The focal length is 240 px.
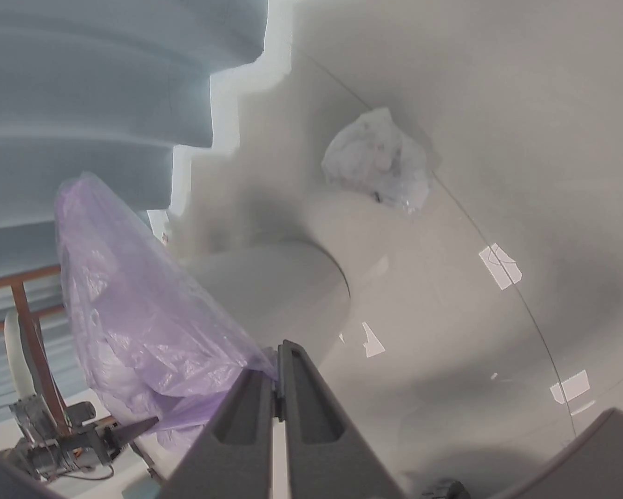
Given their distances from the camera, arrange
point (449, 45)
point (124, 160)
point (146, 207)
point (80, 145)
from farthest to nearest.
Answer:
point (146, 207) > point (124, 160) > point (80, 145) > point (449, 45)

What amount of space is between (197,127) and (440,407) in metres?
0.591

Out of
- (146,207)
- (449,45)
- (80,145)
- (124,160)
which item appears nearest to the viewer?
(449,45)

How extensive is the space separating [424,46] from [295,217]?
0.963 feet

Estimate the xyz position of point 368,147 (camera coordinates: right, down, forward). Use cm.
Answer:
(6.5, -11.0, 24.9)

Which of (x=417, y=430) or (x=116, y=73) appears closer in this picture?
(x=116, y=73)

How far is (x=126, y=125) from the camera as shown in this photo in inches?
9.75

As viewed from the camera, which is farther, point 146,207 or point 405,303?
point 146,207

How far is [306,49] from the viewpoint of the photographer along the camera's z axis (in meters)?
0.287

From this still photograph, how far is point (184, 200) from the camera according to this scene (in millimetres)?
501

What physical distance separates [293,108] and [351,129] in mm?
126

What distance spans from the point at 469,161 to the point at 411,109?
89mm

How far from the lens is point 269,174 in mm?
372

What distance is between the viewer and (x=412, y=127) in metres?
0.257

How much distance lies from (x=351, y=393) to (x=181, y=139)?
1.671 ft

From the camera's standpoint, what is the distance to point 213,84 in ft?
1.241

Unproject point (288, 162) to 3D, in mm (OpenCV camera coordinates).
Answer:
(-33, -132, 350)

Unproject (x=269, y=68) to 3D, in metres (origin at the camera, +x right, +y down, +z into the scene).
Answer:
(-0.063, -0.292, 0.324)

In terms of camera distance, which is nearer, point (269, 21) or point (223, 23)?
point (223, 23)

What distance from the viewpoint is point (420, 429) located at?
0.328 m

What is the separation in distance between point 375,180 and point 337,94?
0.464ft

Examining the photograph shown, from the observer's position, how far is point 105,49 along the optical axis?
0.188 meters

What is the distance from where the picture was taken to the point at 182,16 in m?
0.178
